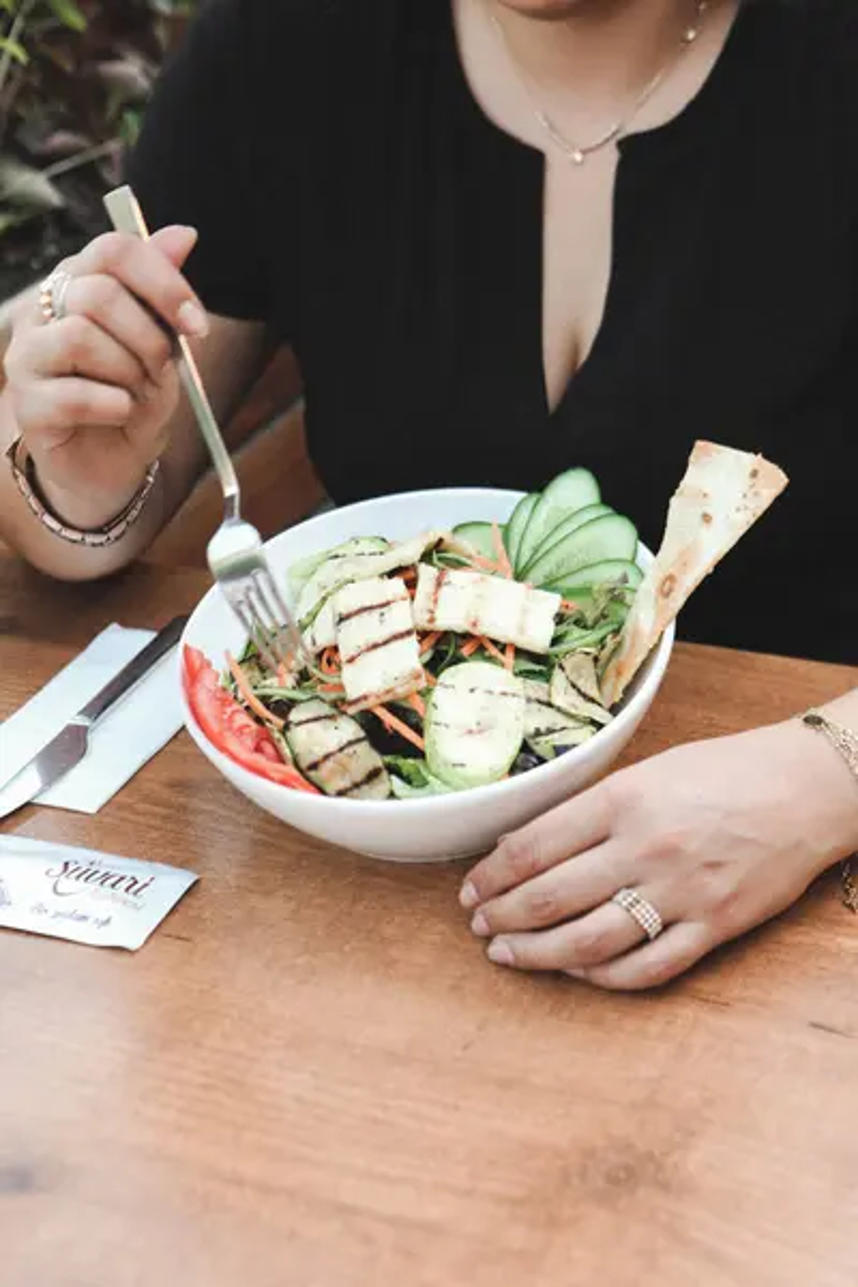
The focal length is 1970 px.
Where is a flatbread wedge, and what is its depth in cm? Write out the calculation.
Location: (691, 548)
Edges: (603, 698), (749, 453)
Apparent size = √((749 − 603)² + (698 − 453)²) = 285 px
Real size ≈ 11.9 cm
Distance = focal length × real size / apparent size = 1970 × 11.9 / 285 = 82.3 cm
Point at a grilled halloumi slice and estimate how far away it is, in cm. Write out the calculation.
Location: (485, 608)
Edges: (417, 593), (554, 623)
Apparent size = √((554 − 417)² + (623 − 593)²) = 140 px
Real size ≈ 5.9 cm
Distance = focal length × real size / apparent size = 1970 × 5.9 / 140 = 83.0 cm
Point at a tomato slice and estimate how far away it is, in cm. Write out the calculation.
Location: (234, 726)
Edges: (183, 653), (314, 794)
Apparent size = √((314 − 183)² + (794 − 653)²) = 192 px
Real size ≈ 8.0 cm
Distance = focal length × real size / apparent size = 1970 × 8.0 / 192 = 82.1 cm
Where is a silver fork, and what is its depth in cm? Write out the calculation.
Location: (234, 530)
Edges: (123, 187), (277, 668)
Apparent size = √((277 − 123)² + (668 − 187)²) = 505 px
Real size ≈ 21.9 cm
Distance = focal length × real size / apparent size = 1970 × 21.9 / 505 = 85.4 cm
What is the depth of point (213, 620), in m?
0.899
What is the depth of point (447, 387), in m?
1.045
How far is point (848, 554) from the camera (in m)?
1.080
